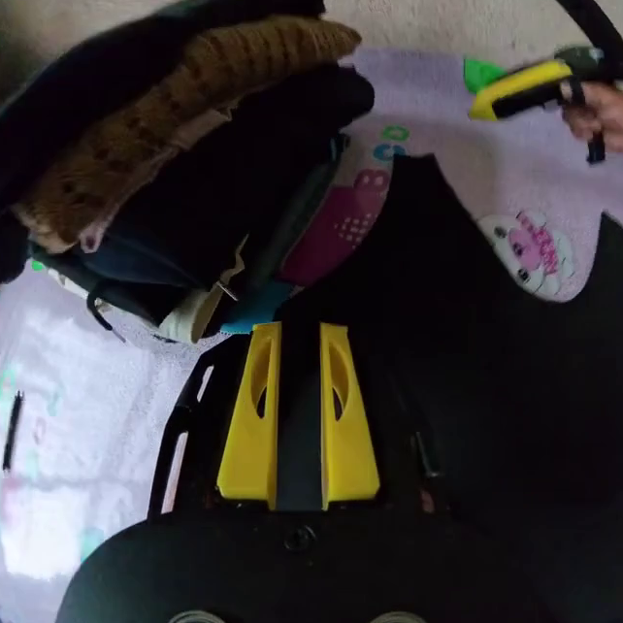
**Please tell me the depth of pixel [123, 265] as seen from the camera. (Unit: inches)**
5 in

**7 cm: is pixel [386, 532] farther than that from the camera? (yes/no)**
no

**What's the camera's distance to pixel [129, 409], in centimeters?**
25 cm

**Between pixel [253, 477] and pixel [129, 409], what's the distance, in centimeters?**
28 cm

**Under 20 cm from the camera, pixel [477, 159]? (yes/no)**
no

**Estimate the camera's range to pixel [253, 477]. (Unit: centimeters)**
6 cm

